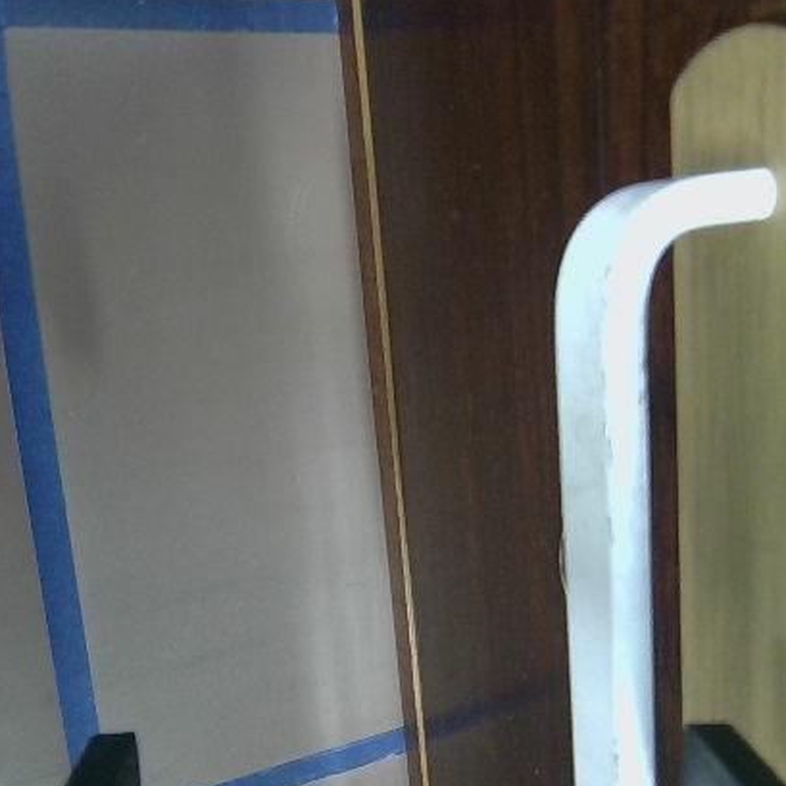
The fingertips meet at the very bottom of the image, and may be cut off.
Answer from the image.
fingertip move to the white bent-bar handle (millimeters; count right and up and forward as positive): [26, 84, -26]
